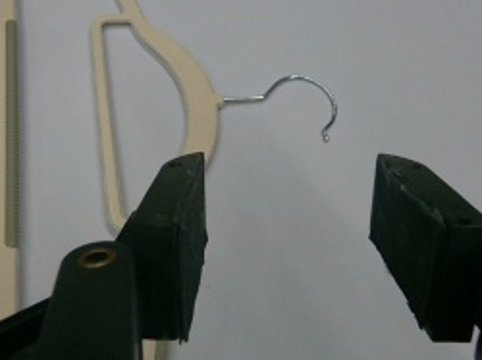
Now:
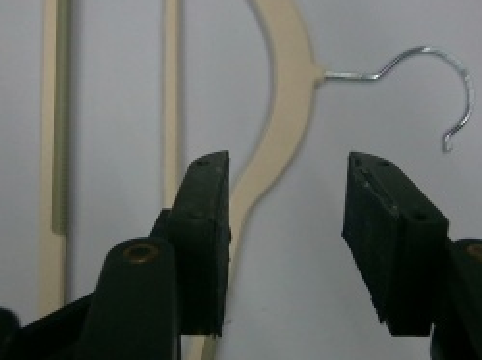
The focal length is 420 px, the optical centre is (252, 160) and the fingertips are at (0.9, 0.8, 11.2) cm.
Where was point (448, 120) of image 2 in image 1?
[323, 121]
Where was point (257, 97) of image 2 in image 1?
[174, 121]
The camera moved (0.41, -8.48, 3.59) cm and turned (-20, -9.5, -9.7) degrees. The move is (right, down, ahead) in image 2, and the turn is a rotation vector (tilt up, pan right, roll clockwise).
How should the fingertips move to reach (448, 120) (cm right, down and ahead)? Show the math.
Match in image 1: (323, 121)
Lens distortion: small
Corrected for the turn = (323, 121) rotated by (20, 9.5, 9.7) degrees = (429, -22)
Disparity in y = -22 - 120 = -142 px
Pixels from centre = -22 - 160 = -182 px
Depth = (focal length * move down - pixels from centre * move ahead) / disparity = (420 * (-8.48) - (-182) * 3.59) / (-142) = (-3561.6 - (-653.38)) / (-142) = -2908.22 / (-142) = 20.5 cm
Right of the camera = (x - centre x) * depth / focal length = (448 - 252) * 20.5 / 420 = 9.6 cm
Down from the camera = (y - centre y) * depth / focal length = (120 - 160) * 20.5 / 420 = -2.0 cm
From the fingertips = (right, down, depth) - fingertips = (9.6, -2.0, 20.5) - (0.9, 0.8, 11.2) = (8.7, -2.8, 9.3) cm
Would closing now pinch that exact spot? no
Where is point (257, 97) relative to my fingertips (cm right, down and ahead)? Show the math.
Match in image 1: (174, 121)
Lens distortion: small
Corrected for the turn = (174, 121) rotated by (20, 9.5, 9.7) degrees = (262, -44)
Disparity in y = -44 - 97 = -141 px
Pixels from centre = -44 - 160 = -204 px
Depth = (focal length * move down - pixels from centre * move ahead) / disparity = (420 * (-8.48) - (-204) * 3.59) / (-141) = (-3561.6 - (-732.36)) / (-141) = -2829.24 / (-141) = 20.1 cm
Right of the camera = (x - centre x) * depth / focal length = (257 - 252) * 20.1 / 420 = 0.2 cm
Down from the camera = (y - centre y) * depth / focal length = (97 - 160) * 20.1 / 420 = -3.0 cm
From the fingertips = (right, down, depth) - fingertips = (0.2, -3.0, 20.1) - (0.9, 0.8, 11.2) = (-0.7, -3.8, 8.9) cm
Would closing now pinch that exact spot? no
